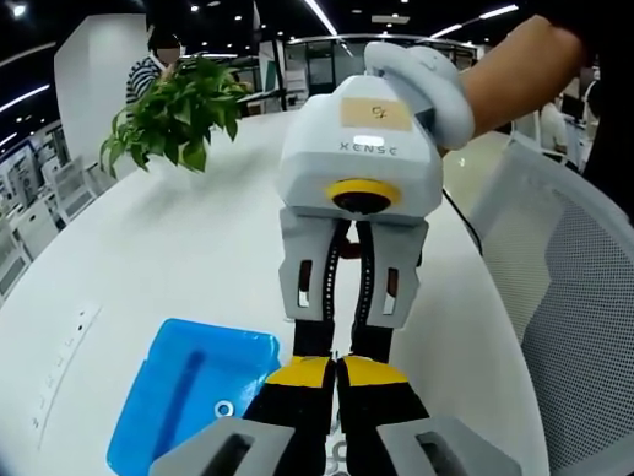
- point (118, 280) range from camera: 0.35 meters
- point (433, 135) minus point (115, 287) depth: -0.24 meters
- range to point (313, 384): 0.08 meters
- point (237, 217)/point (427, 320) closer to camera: point (427, 320)
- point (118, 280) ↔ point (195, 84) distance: 0.45 meters
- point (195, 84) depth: 0.48 meters
